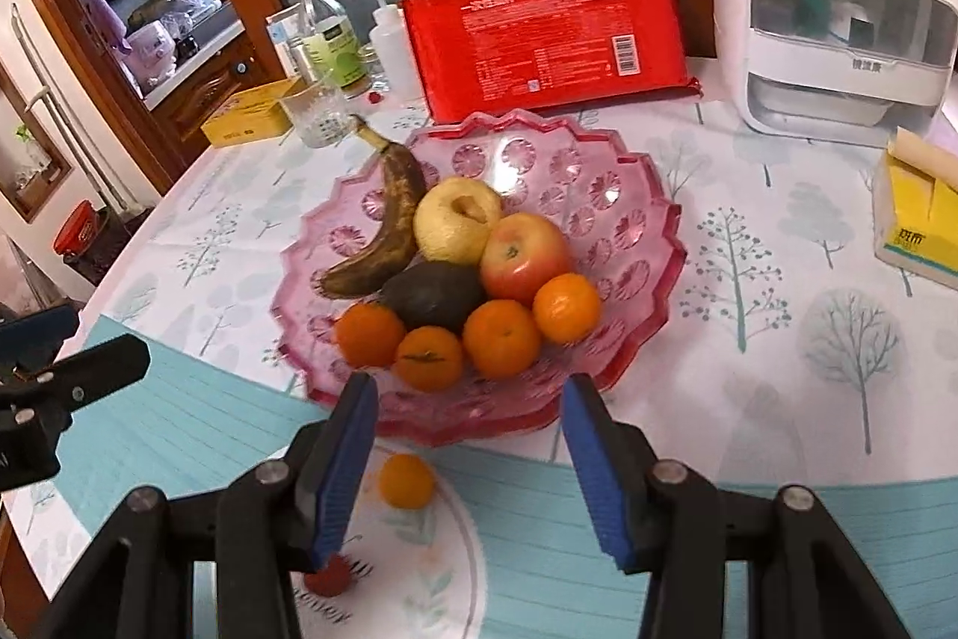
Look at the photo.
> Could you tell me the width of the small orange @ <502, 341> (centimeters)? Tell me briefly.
Around 4.3 cm, I'd say.
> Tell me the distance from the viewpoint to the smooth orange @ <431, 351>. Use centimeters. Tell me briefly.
Roughly 25.6 cm from the viewpoint.
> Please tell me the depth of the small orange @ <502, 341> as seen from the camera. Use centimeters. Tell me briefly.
About 25.8 cm from the camera.
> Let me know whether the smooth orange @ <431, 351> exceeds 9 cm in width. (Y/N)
N
